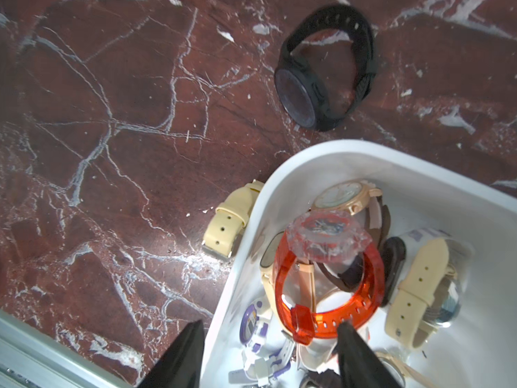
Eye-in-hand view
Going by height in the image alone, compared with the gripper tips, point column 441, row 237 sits higher.
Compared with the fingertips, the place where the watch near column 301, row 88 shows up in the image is higher.
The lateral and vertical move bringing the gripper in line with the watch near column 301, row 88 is 20 mm right and 81 mm up.
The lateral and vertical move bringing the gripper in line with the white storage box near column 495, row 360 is 131 mm right and 49 mm down.
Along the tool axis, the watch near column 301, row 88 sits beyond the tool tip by 92 mm.
